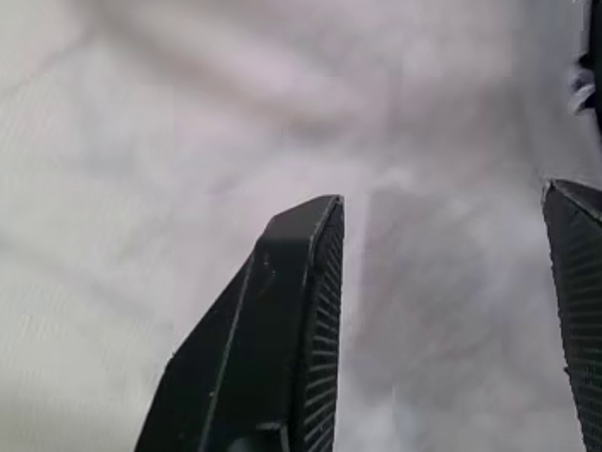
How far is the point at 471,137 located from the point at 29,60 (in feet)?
0.290

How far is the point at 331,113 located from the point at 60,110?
5.2cm

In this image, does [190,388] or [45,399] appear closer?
[190,388]

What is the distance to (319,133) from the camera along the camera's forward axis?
0.137 m

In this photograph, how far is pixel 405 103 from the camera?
13.7 cm

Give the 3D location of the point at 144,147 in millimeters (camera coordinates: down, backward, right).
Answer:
(-16, -136, -30)

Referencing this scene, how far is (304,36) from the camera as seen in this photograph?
135mm

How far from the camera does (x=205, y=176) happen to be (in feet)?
0.448

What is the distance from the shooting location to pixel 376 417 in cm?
14.2

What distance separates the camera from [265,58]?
0.443ft

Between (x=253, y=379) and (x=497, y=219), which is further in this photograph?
(x=497, y=219)

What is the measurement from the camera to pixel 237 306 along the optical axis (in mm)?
73

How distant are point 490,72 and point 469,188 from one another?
0.025m

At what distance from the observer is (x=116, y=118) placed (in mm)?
135

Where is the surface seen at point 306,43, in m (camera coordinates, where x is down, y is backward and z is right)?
(-0.037, -0.135, 0.001)

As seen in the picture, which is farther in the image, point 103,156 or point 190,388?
point 103,156

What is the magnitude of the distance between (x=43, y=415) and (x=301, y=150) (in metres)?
0.071

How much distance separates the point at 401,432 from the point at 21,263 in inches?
3.23

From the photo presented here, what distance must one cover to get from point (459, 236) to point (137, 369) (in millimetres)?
69

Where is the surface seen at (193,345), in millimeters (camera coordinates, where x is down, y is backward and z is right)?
(12, -70, -10)

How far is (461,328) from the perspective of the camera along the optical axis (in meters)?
0.141
